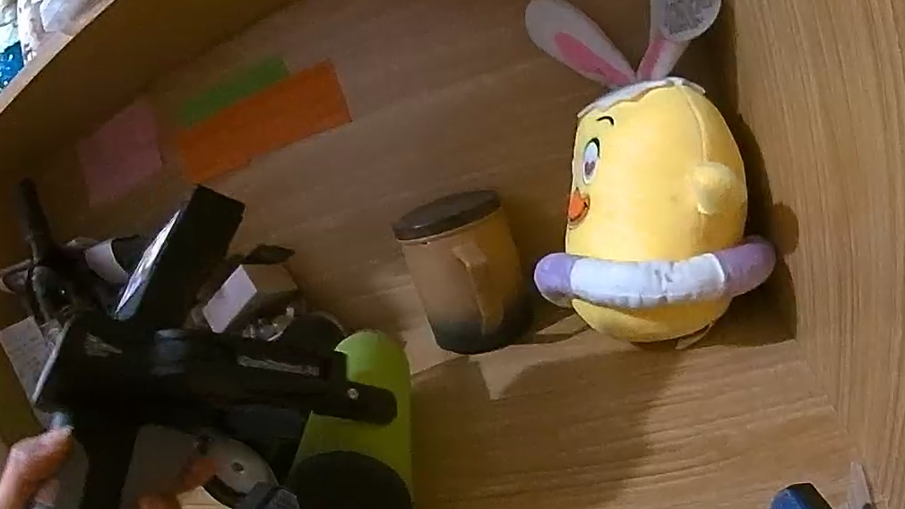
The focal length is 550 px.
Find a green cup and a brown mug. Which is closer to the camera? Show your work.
Green cup: pixel (352, 478), depth ≈ 25.2 cm
Brown mug: pixel (461, 255), depth ≈ 40.0 cm
Depths: 25.2 < 40.0
Closer to the camera: green cup
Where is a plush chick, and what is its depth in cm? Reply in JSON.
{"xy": [660, 191], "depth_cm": 30.9}
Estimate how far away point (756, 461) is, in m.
0.258
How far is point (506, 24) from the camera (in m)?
0.408
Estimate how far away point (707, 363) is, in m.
0.352
